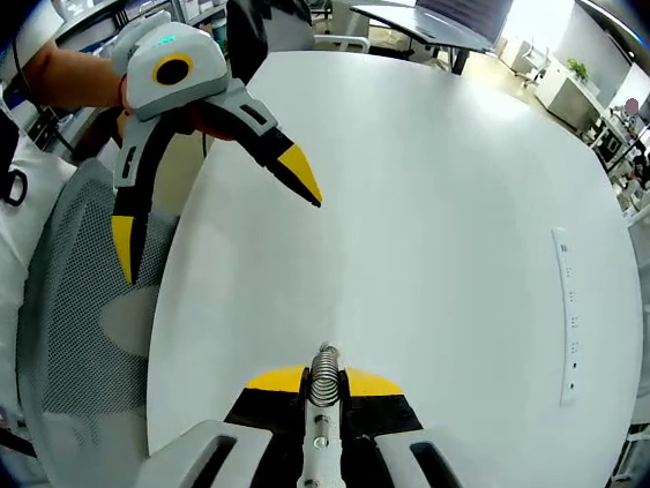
Camera-to-point at (303,64) range (meters)? -> 0.436
How far is the point at (355,284) from me, looking through this camera (meters)? -> 0.249
Could you work out the distance between the point at (344,150) and the point at (118,299) (meters)? -> 0.356
